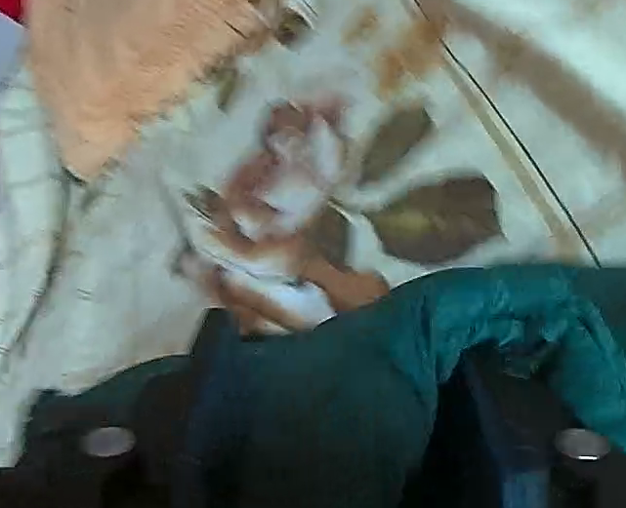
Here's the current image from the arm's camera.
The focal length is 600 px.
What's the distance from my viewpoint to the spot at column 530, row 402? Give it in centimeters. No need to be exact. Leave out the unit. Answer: 9
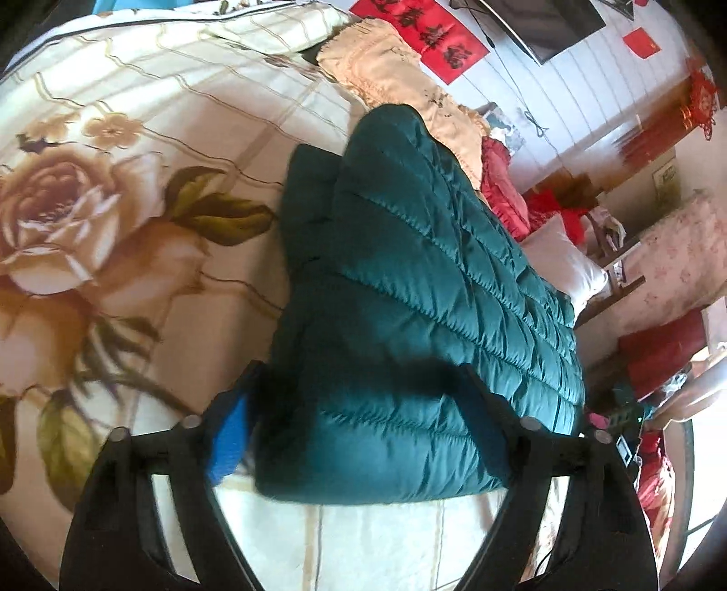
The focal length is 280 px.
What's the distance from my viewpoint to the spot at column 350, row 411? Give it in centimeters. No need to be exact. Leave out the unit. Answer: 9
